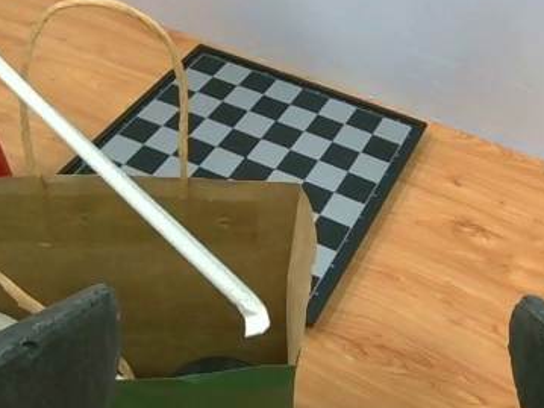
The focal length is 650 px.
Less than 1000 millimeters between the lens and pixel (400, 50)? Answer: yes
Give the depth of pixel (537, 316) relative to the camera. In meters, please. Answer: 0.121 meters
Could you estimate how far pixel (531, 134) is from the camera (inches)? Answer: 29.4 inches
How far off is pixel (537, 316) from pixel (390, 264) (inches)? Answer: 21.2 inches
